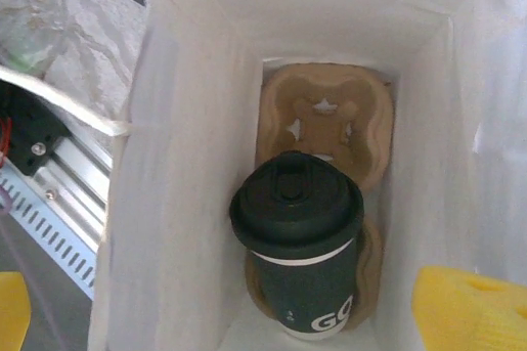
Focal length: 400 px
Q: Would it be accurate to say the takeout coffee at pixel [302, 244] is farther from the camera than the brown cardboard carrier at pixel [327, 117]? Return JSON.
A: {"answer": "no"}
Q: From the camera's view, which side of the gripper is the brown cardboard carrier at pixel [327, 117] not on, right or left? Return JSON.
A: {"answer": "left"}
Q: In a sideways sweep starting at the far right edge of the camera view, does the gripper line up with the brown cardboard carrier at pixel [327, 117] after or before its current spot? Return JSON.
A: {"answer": "before"}
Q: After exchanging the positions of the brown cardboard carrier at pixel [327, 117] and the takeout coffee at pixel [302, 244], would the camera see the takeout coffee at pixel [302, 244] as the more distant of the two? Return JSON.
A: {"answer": "yes"}
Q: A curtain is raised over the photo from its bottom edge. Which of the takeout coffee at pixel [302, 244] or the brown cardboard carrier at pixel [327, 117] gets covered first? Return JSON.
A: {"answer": "the takeout coffee"}
